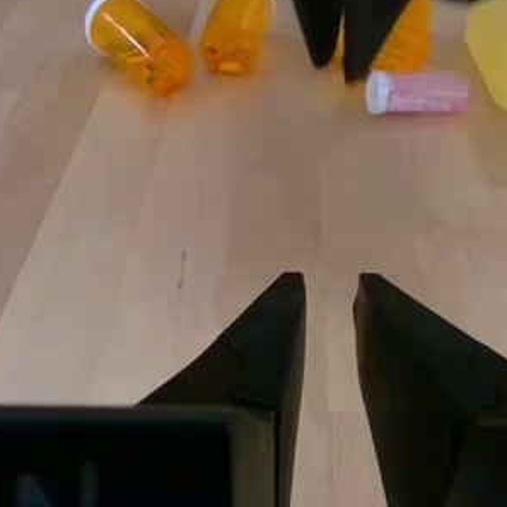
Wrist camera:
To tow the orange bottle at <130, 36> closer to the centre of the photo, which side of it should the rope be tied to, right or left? right
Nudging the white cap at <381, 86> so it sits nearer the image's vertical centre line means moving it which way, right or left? left
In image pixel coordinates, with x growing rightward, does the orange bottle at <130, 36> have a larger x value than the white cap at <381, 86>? no
